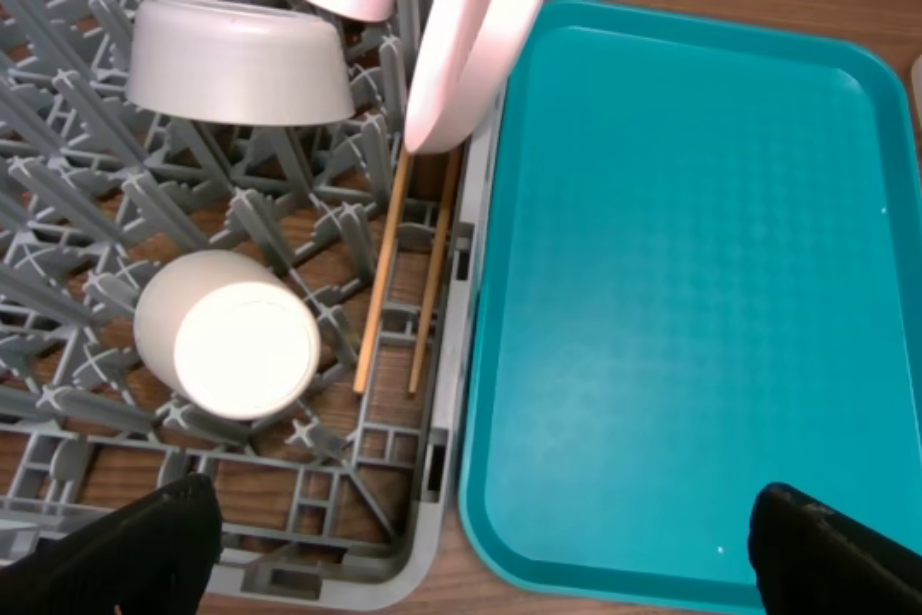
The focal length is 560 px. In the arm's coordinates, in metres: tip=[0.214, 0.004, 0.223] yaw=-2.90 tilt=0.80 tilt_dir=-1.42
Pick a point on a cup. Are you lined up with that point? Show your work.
Cup: pixel (234, 62)
Going straight down, the gripper lands at: (453, 506)
Error right in the image ≈ -0.108 m
Error up in the image ≈ 0.193 m
Image right, in the arm's axes = (cos(yaw), sin(yaw)) = (cos(-2.90), sin(-2.90)) = (-0.971, -0.239)
Image up, in the arm's axes = (-sin(yaw), cos(yaw)) = (0.239, -0.971)
Move = error right × image right + error up × image up = -0.108 × (-0.971, -0.239) + 0.193 × (0.239, -0.971) = (0.151, -0.162) m
Goal = tip + move = (0.214, 0.004) + (0.151, -0.162) = (0.365, -0.158) m
Distance to move = √(0.151² + (-0.162)²) = 0.221 m
Lined up (within 0.02 m)? 0.221 ≥ 0.02, so no
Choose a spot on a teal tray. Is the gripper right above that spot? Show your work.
Teal tray: pixel (712, 361)
Going straight down, the gripper lands at: (453, 506)
Error right in the image ≈ 0.166 m
Error up in the image ≈ 0.088 m
Image right, in the arm's axes = (cos(yaw), sin(yaw)) = (cos(-2.90), sin(-2.90)) = (-0.971, -0.239)
Image up, in the arm's axes = (-sin(yaw), cos(yaw)) = (0.239, -0.971)
Move = error right × image right + error up × image up = 0.166 × (-0.971, -0.239) + 0.088 × (0.239, -0.971) = (-0.140, -0.125) m
Goal = tip + move = (0.214, 0.004) + (-0.140, -0.125) = (0.074, -0.121) m
Distance to move = √((-0.140)² + (-0.125)²) = 0.188 m
Lined up (within 0.02 m)? 0.188 ≥ 0.02, so no
